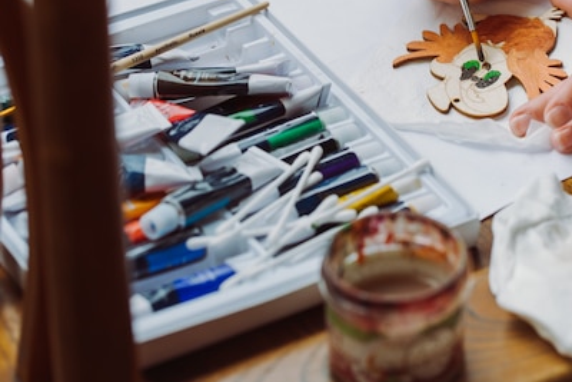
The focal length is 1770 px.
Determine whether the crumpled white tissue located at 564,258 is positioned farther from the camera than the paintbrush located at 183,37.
No

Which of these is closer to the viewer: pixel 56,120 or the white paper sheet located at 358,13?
The closer one is pixel 56,120.

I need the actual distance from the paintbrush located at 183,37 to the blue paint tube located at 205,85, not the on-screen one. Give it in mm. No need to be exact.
Roughly 58 millimetres in a straight line.

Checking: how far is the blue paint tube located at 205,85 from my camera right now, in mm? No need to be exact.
Roughly 1034 millimetres from the viewpoint.

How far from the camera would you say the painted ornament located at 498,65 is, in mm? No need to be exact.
Somewhere near 1120 millimetres.

